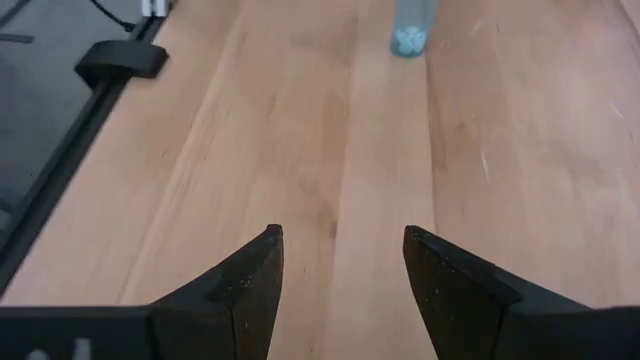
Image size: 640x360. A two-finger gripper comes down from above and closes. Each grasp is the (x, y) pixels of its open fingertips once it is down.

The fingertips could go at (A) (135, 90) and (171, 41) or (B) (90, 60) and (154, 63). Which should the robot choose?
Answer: A

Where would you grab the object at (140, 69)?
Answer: [[107, 87], [136, 39]]

